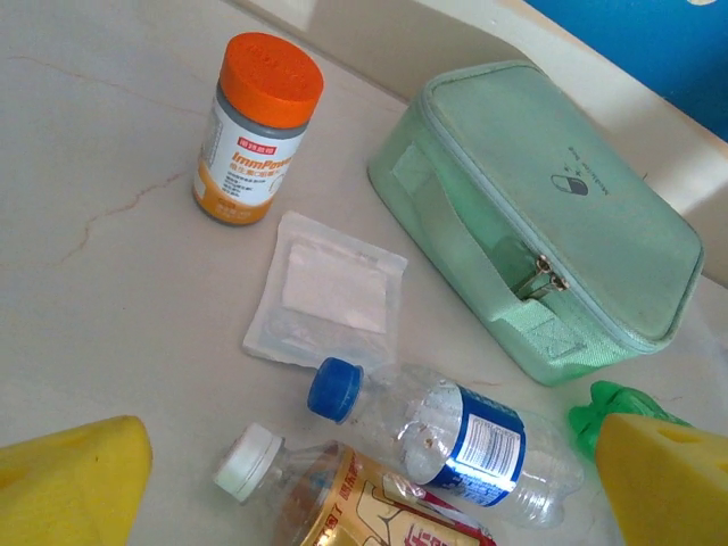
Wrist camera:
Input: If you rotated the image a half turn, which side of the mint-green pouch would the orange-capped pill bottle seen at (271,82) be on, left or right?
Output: right
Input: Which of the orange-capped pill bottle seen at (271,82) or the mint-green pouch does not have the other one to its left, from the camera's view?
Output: the orange-capped pill bottle
